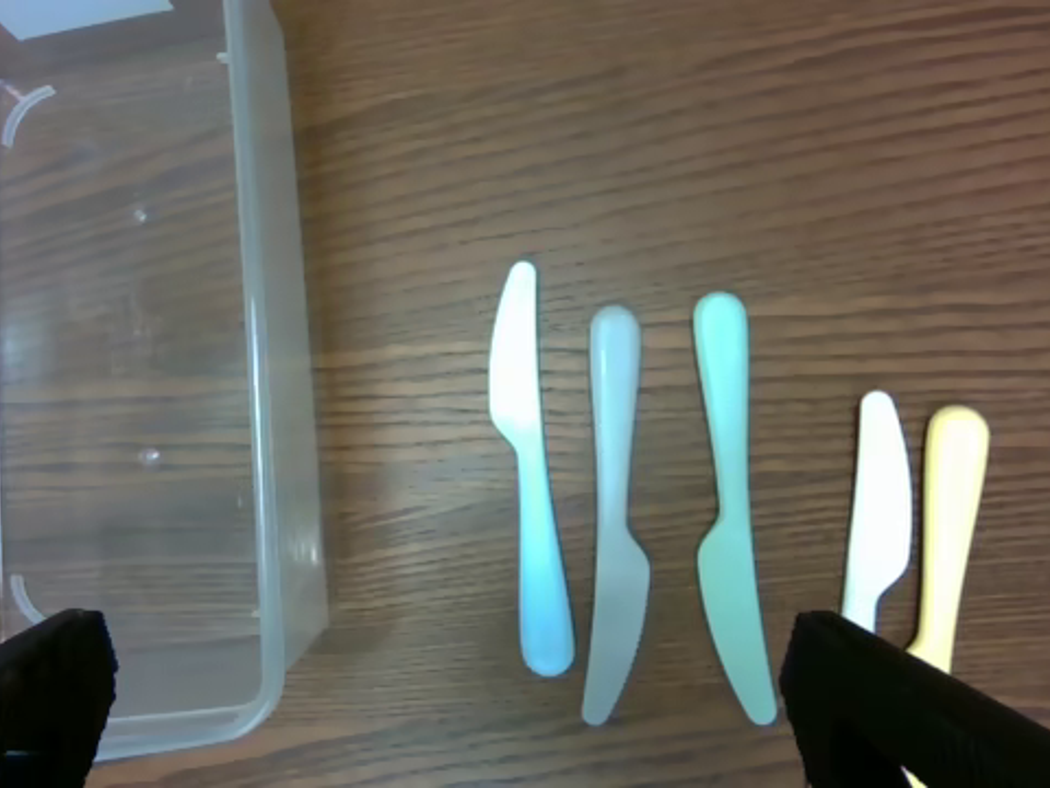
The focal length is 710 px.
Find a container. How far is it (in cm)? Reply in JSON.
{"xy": [29, 145], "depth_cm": 36.3}
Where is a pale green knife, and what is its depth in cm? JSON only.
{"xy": [718, 325], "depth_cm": 30.2}
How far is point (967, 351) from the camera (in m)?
0.290
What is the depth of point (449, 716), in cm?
30.1
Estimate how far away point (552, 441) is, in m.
0.309
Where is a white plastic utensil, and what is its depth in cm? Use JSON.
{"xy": [615, 349], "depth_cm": 30.6}
